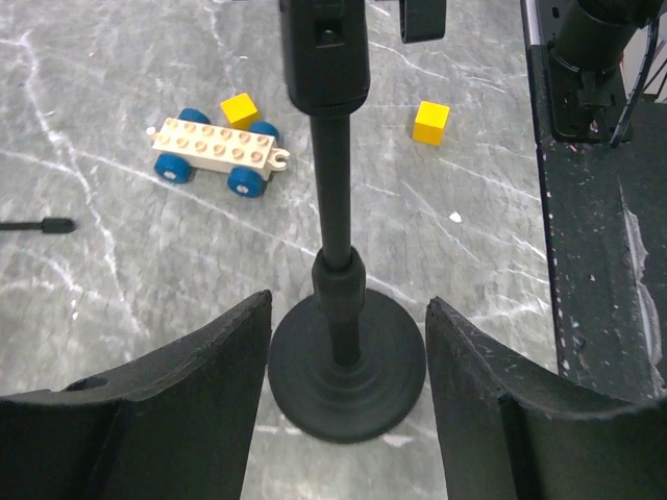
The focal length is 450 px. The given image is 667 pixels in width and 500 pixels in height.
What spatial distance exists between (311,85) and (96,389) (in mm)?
74

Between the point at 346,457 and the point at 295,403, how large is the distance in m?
0.050

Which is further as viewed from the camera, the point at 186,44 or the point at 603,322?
the point at 186,44

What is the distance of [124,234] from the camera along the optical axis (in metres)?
0.380

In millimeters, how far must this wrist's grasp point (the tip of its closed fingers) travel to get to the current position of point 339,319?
68

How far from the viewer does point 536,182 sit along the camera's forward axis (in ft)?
1.227

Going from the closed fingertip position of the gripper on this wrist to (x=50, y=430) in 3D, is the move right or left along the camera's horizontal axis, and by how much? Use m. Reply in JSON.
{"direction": "left", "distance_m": 0.035}

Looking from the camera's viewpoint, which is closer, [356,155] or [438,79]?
[356,155]

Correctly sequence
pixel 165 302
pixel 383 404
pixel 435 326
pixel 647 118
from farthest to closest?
pixel 647 118, pixel 165 302, pixel 383 404, pixel 435 326

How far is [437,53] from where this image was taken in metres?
0.441

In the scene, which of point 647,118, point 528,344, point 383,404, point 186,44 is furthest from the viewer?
point 186,44

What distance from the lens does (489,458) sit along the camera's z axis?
72 millimetres

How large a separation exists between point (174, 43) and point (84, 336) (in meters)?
0.300

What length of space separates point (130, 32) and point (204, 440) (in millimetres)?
500

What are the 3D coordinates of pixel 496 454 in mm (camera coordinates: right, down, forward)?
(26, 32, 68)

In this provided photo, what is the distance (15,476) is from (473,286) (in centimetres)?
32.6

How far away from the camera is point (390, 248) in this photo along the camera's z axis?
0.359 metres

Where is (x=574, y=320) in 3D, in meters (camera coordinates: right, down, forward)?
(0.182, 0.053, 0.324)

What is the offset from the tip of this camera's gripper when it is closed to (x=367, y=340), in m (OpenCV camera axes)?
(0.019, 0.045, 0.167)

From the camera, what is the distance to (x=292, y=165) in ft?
1.302

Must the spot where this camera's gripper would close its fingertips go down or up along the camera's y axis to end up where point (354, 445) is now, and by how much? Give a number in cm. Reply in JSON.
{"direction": "down", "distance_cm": 11.4}

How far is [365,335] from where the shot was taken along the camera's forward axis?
31.8 centimetres

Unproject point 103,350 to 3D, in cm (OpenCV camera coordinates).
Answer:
(-16.8, 7.4, 34.2)

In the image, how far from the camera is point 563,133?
0.381 meters

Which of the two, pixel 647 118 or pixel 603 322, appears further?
pixel 647 118

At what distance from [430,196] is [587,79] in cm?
19.0

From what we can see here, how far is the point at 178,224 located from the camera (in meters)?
0.380
